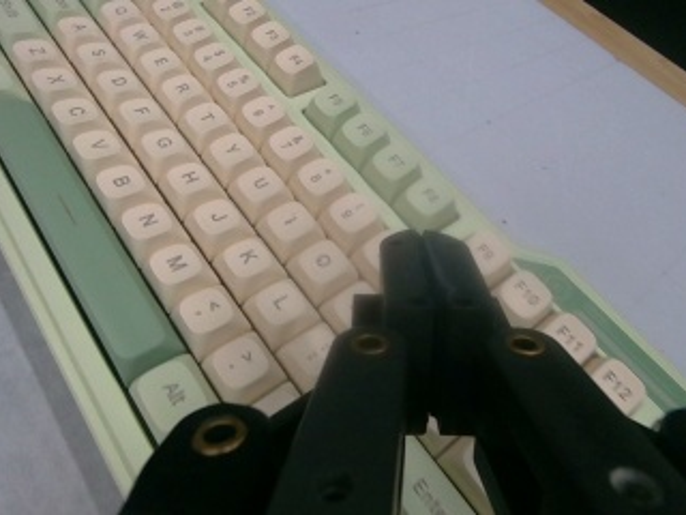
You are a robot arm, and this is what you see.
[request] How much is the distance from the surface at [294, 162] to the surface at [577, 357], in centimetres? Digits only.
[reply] 11.5
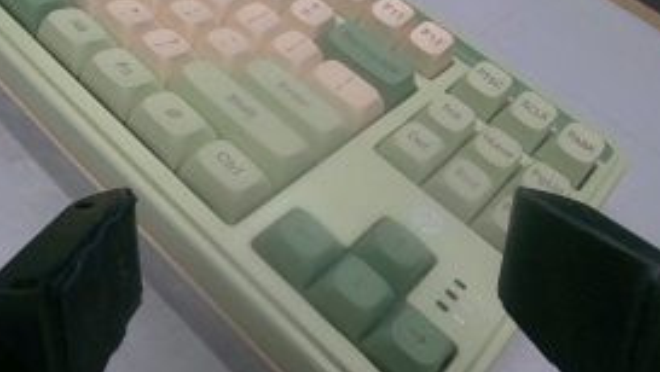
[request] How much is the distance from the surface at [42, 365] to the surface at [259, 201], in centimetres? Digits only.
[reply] 8.8
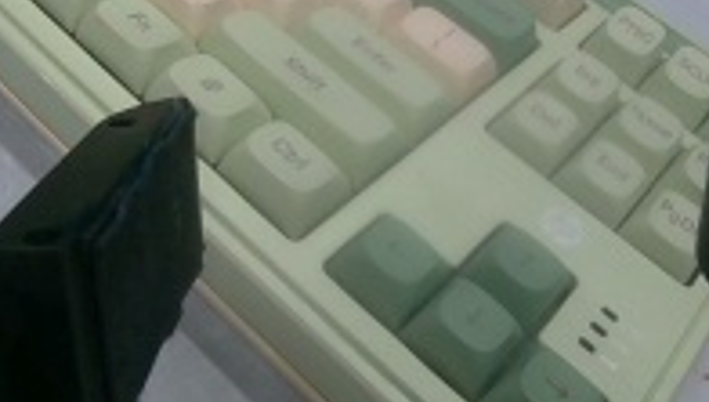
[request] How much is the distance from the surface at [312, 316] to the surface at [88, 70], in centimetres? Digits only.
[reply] 7.3
